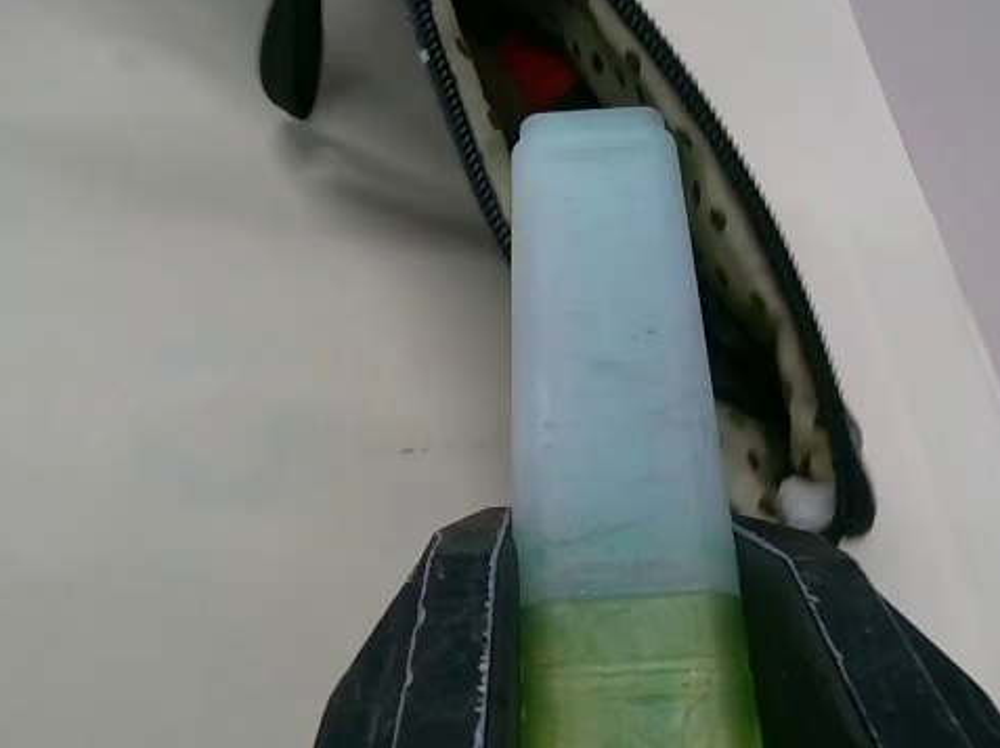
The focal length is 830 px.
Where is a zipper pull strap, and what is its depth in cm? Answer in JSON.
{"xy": [292, 38], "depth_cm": 19.3}
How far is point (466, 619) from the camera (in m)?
0.070
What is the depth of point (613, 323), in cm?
10.3
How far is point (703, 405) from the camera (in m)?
0.099
